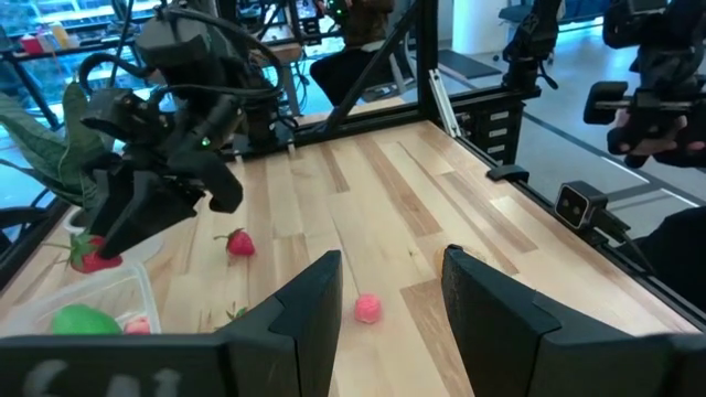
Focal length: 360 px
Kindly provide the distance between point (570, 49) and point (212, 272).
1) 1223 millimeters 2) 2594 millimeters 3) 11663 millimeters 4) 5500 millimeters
4
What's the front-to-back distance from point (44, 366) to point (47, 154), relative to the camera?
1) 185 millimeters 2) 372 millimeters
2
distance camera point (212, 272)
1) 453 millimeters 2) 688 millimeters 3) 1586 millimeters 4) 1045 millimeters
1
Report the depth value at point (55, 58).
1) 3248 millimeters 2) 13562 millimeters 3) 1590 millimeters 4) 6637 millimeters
1
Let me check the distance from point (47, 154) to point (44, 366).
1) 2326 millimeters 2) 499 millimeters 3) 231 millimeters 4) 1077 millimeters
2
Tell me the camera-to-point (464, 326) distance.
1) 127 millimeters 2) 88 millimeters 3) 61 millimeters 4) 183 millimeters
2
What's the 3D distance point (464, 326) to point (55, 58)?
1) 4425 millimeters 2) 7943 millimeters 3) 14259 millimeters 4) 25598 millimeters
1
